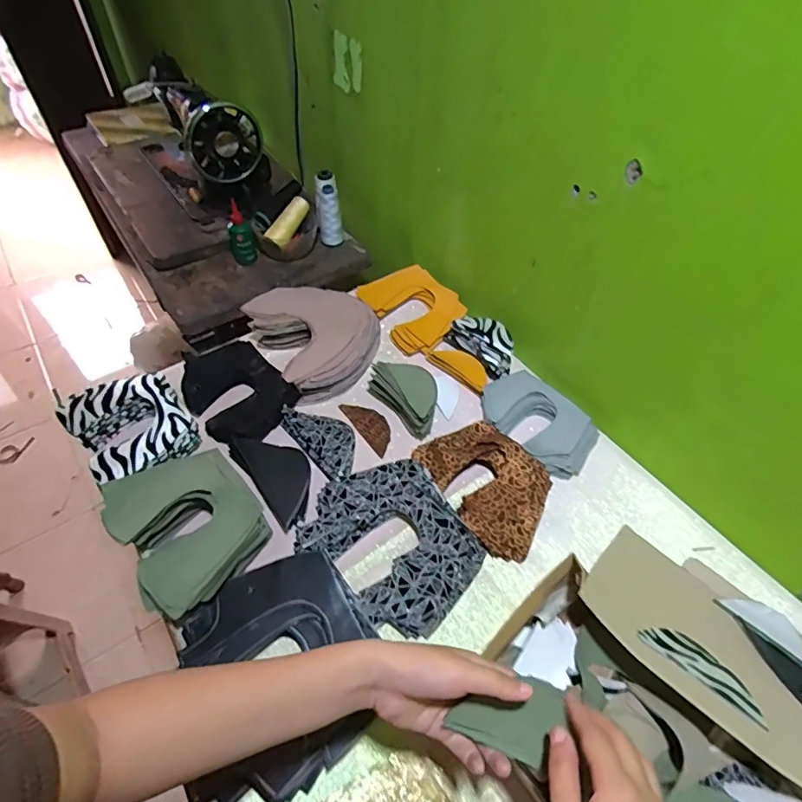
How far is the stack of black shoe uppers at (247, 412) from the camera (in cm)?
72.2
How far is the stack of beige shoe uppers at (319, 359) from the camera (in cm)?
77.8
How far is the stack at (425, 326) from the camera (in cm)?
84.6
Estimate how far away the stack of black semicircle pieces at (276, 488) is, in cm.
64.6
